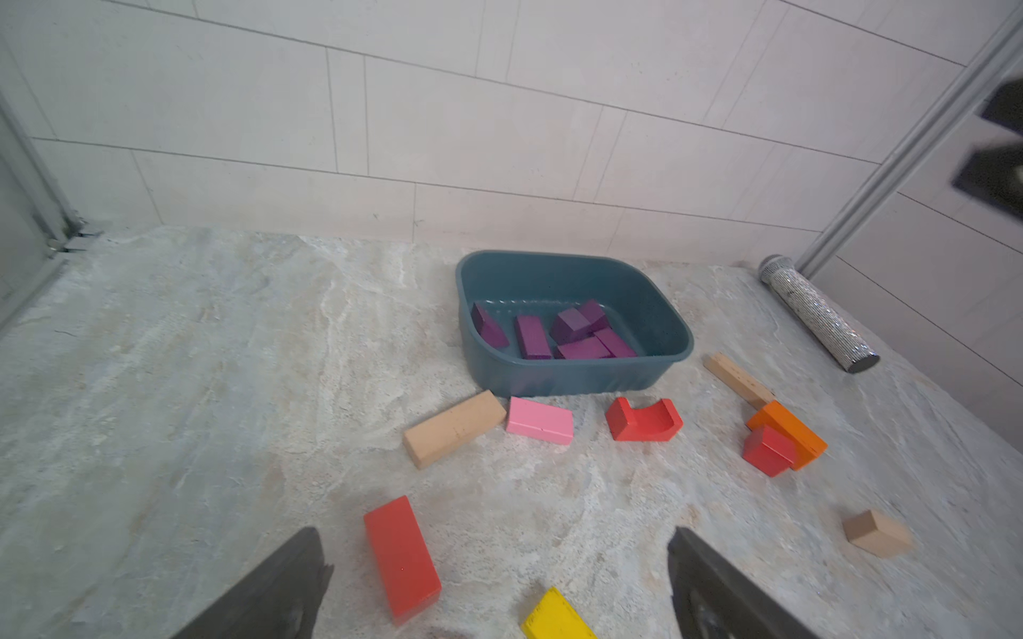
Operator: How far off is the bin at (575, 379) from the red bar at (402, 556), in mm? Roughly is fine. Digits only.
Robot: 189
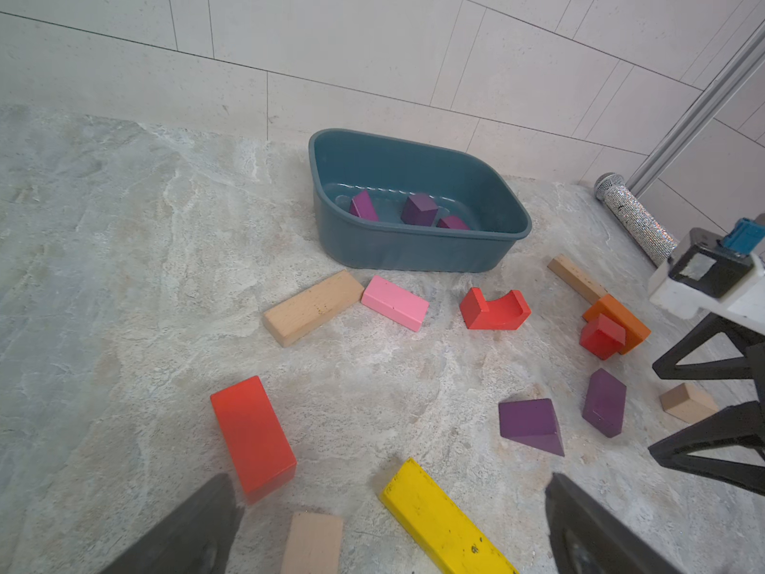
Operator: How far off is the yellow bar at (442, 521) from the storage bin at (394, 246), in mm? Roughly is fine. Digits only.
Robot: 216
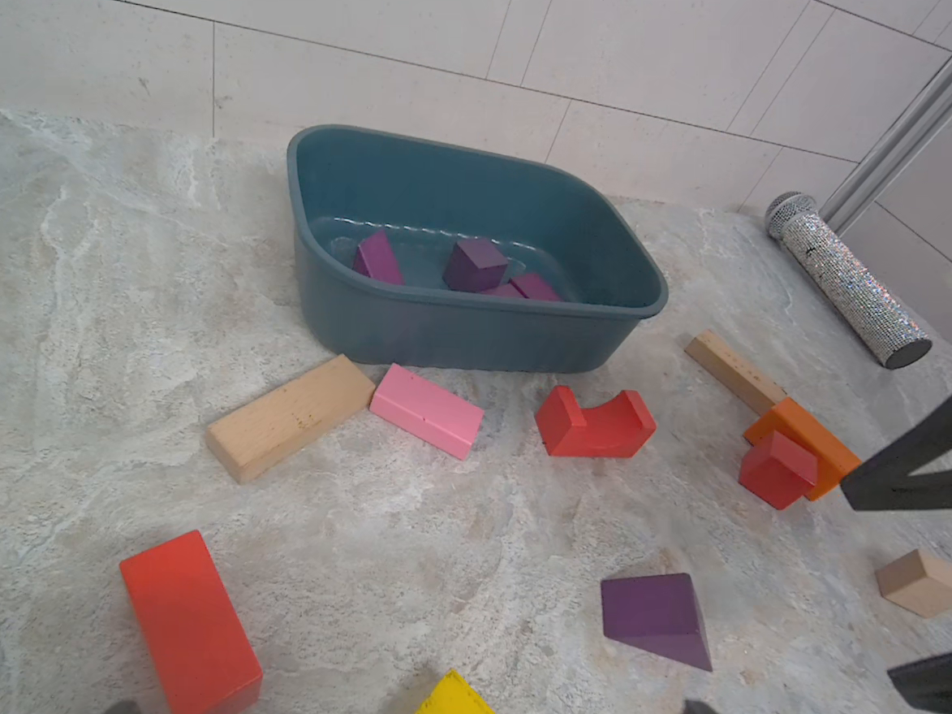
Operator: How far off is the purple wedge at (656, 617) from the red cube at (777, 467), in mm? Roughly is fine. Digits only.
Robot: 152
